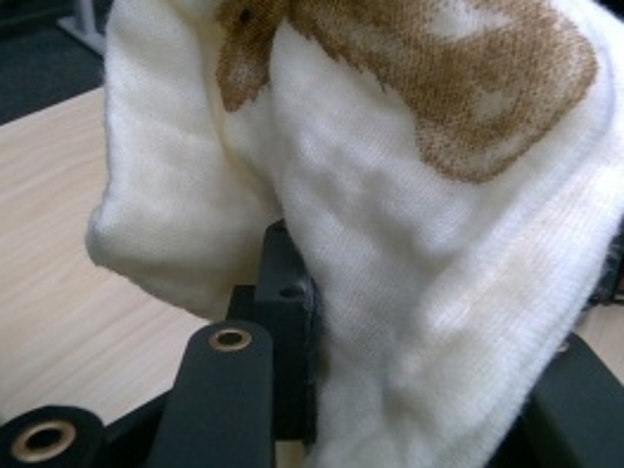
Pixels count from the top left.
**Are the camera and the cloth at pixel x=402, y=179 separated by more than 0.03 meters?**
Yes

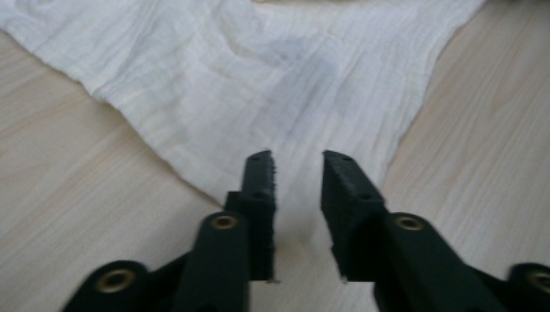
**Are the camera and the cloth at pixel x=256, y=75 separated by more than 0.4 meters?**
No

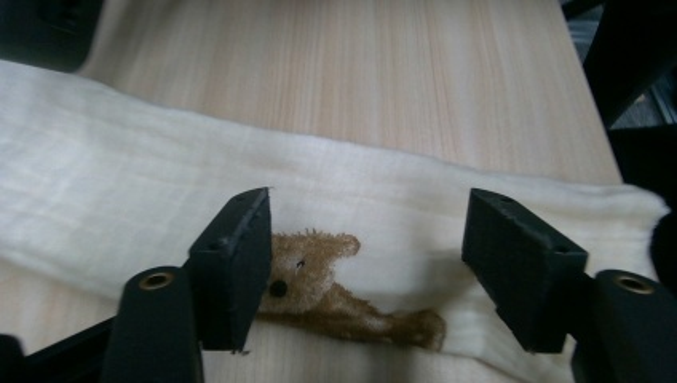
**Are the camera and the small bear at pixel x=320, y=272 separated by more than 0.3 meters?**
No

